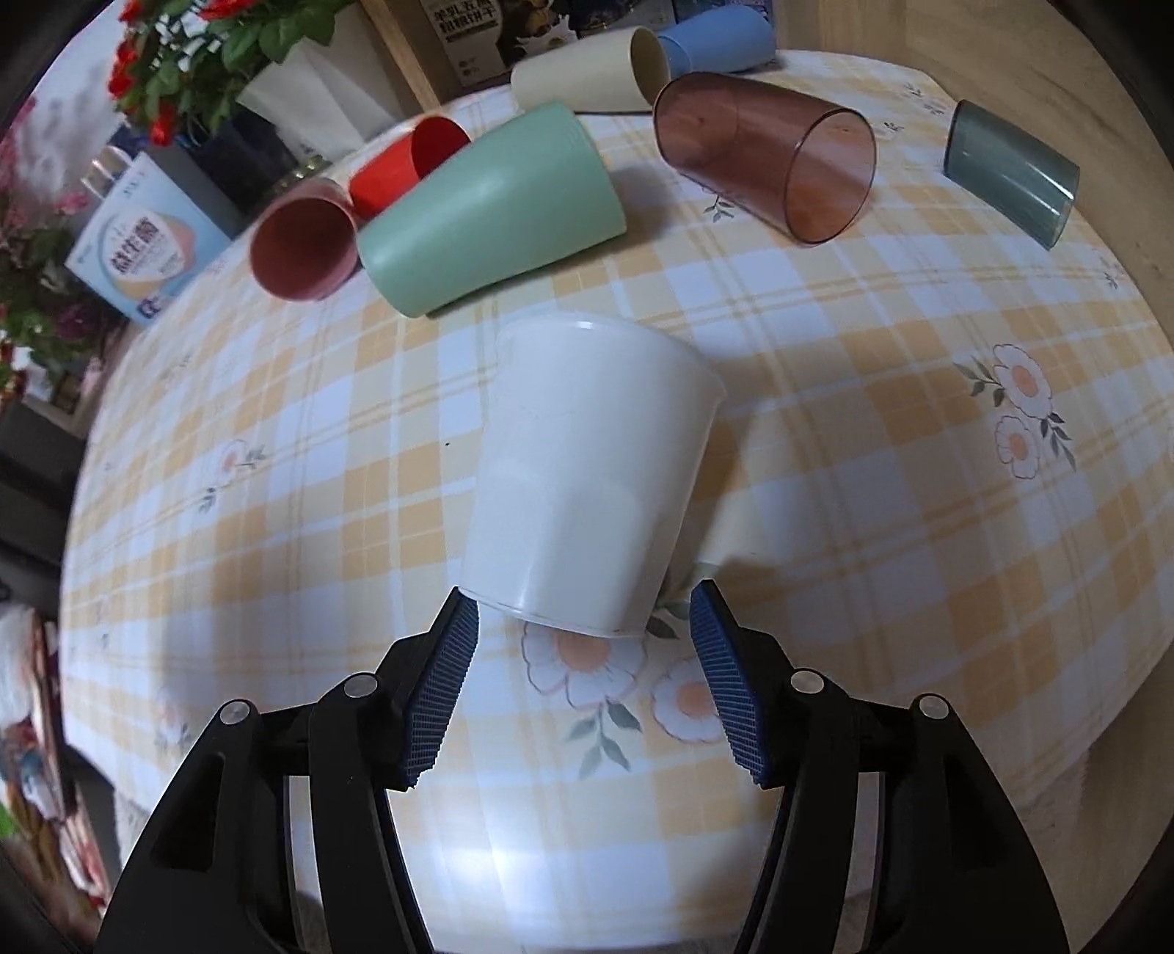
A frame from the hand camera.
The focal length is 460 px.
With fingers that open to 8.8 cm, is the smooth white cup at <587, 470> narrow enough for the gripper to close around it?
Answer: Yes
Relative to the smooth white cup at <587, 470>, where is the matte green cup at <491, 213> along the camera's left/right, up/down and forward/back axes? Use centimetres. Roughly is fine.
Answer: 4 cm to the left, 10 cm up, 5 cm forward
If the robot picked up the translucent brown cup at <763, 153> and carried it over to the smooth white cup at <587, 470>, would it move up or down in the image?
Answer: Down
